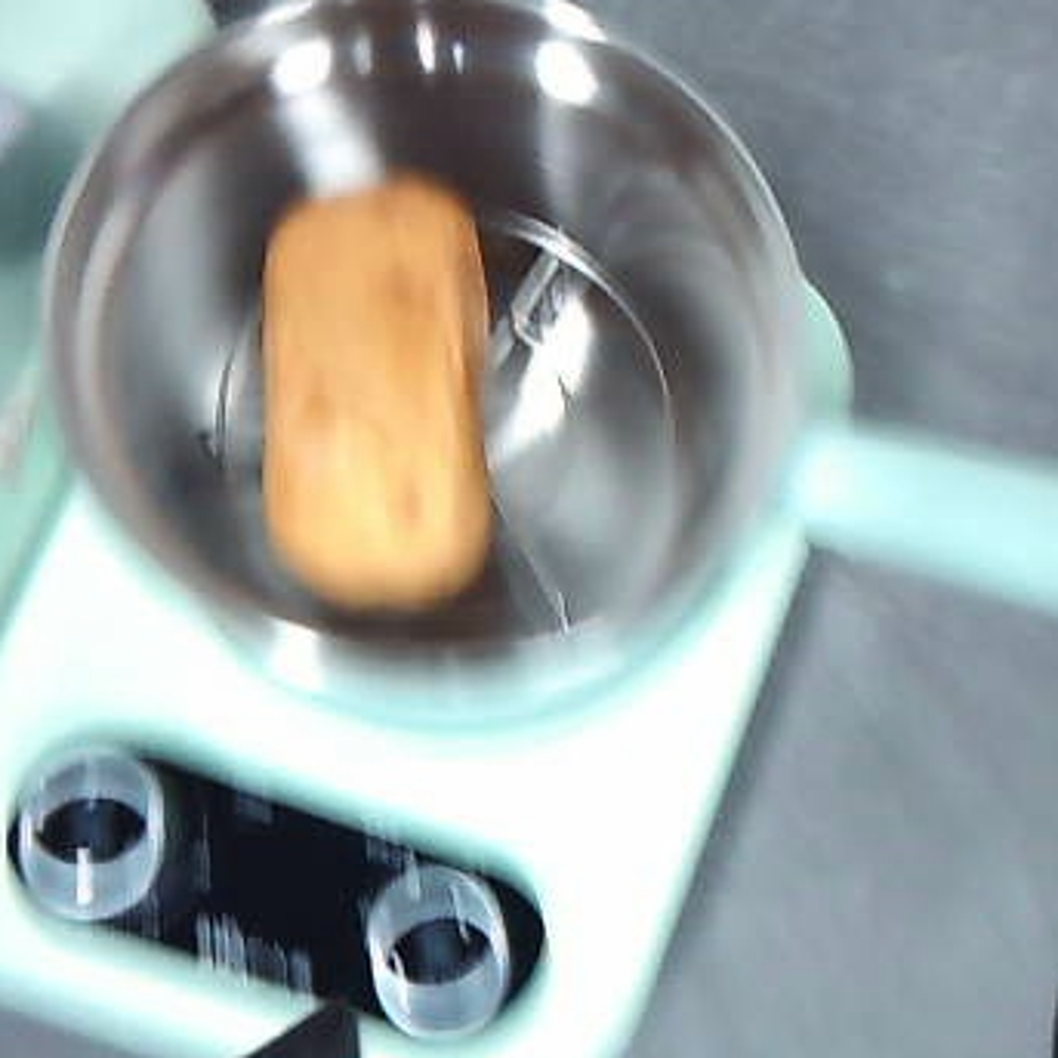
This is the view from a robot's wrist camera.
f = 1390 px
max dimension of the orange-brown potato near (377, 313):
8.9 cm
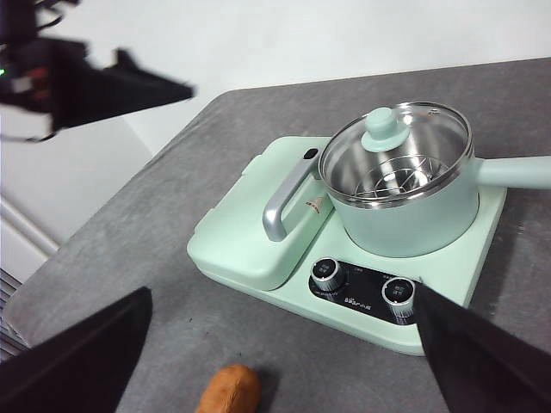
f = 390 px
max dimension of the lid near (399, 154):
15.4 cm
